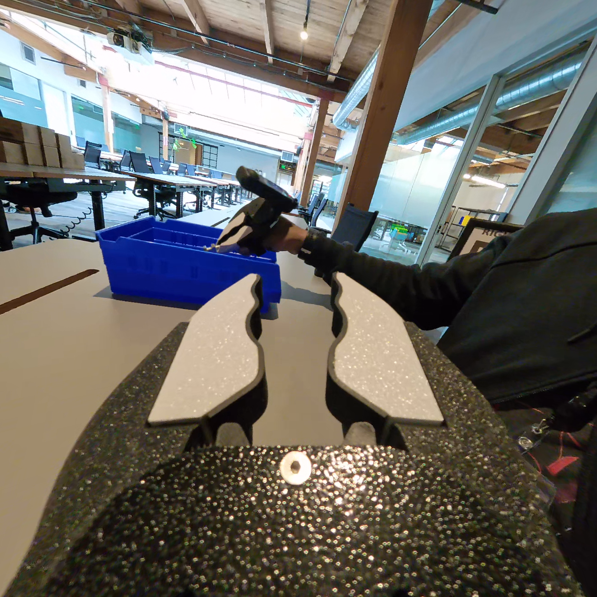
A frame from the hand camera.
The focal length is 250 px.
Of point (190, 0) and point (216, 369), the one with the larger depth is point (190, 0).
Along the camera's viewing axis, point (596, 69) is 1.52 meters out.
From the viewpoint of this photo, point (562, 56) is 2.31 meters away.
